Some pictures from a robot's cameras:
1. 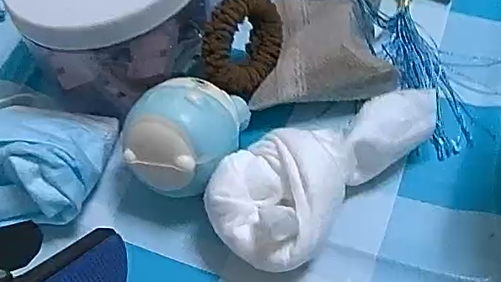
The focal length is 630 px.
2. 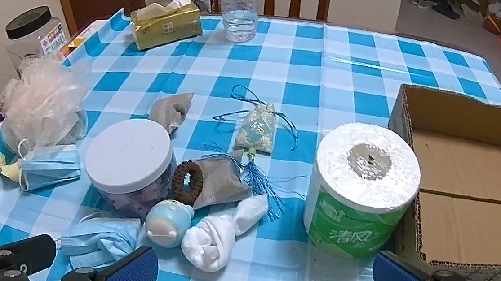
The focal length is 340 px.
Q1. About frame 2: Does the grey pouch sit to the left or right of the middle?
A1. left

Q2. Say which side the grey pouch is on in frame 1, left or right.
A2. right

